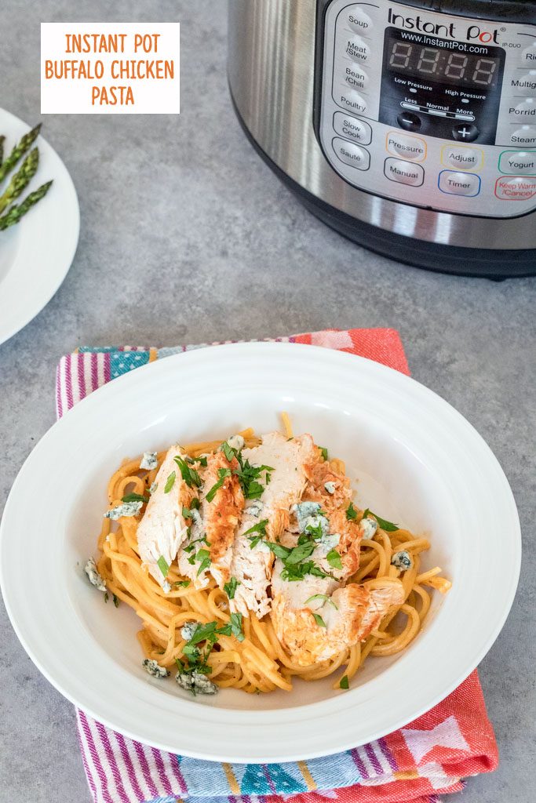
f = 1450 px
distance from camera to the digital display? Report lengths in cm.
81.4cm
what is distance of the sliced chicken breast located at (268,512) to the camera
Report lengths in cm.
76.0cm
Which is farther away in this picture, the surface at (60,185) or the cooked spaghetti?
The surface at (60,185)
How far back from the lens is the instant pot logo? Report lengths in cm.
79.5cm
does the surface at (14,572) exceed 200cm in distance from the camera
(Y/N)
N
